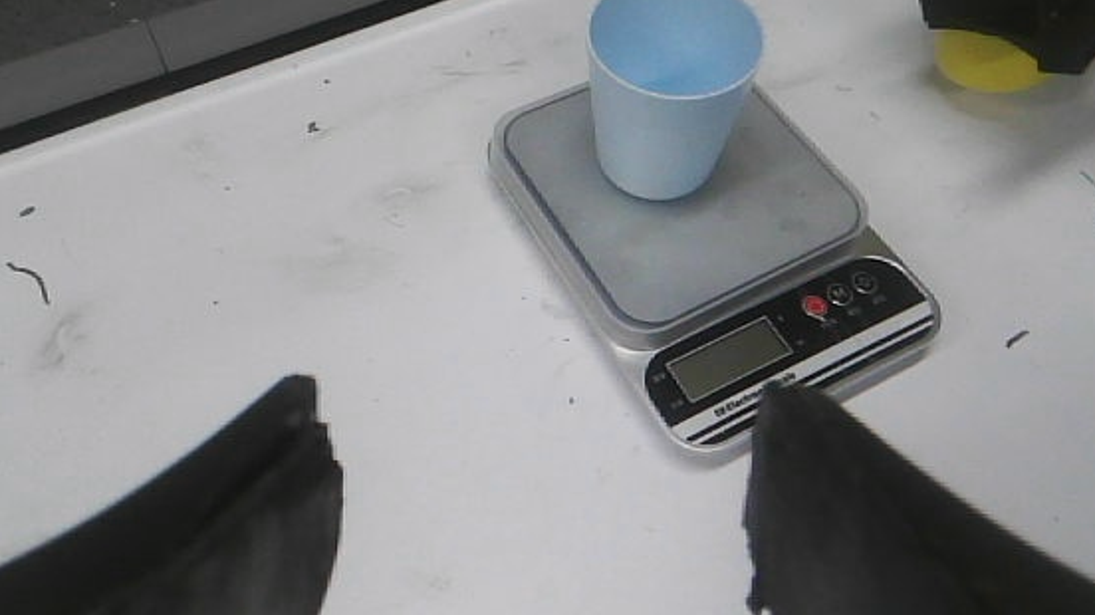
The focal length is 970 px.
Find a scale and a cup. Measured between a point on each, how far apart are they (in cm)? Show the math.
Scale: pixel (744, 284), depth ≈ 43.6 cm
Cup: pixel (675, 40), depth ≈ 44.0 cm
Offset in the image plane ≈ 11.4 cm
Depth offset = 44.0 - 43.6 = 0.4 cm
Distance = sqrt(offset in the image plane^2 + depth offset^2) = sqrt(11.4^2 + 0.4^2) = 11.4 cm
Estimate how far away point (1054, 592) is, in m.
0.07
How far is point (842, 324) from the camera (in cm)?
44.0
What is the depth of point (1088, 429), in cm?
43.5
